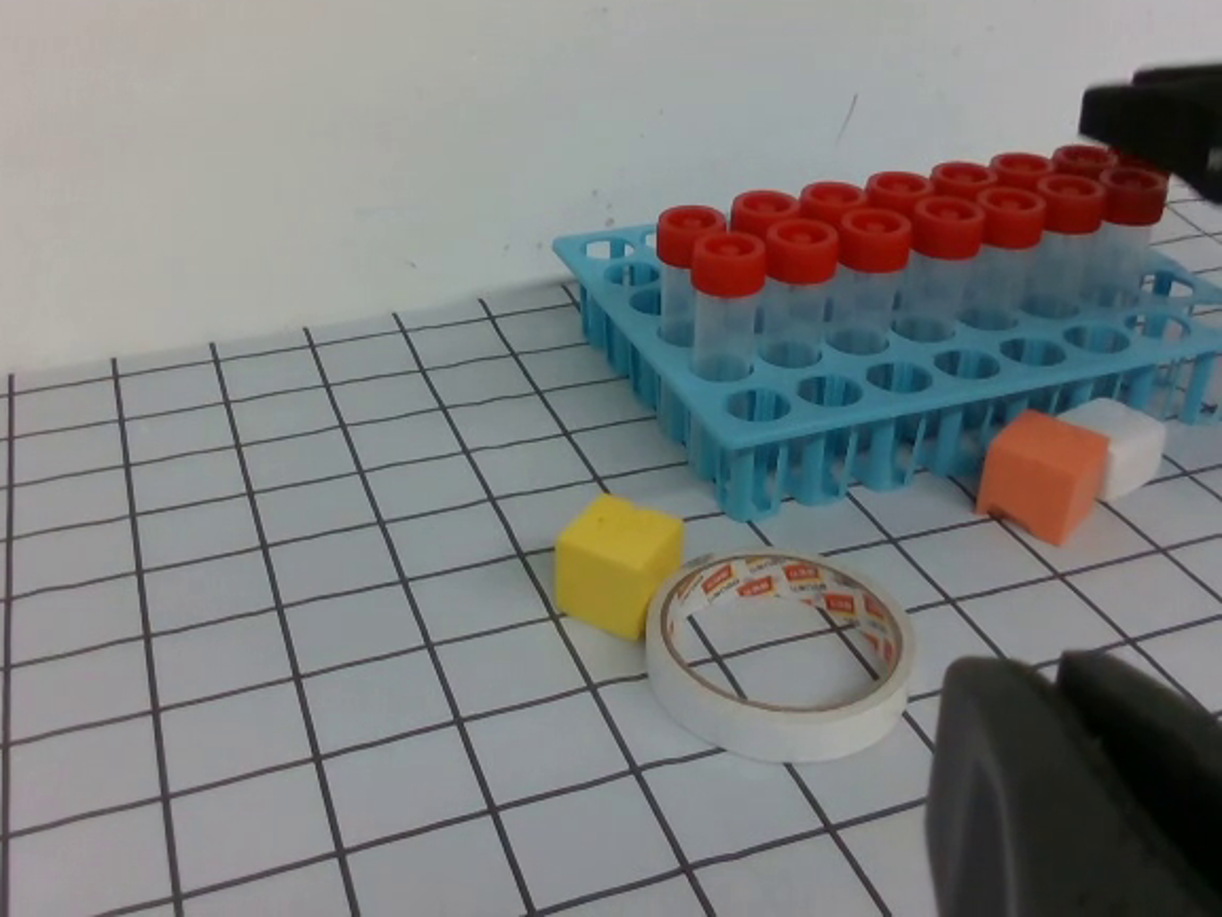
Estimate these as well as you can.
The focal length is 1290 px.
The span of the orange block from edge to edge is 46mm.
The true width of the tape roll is 88mm.
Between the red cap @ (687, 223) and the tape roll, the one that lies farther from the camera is the red cap.
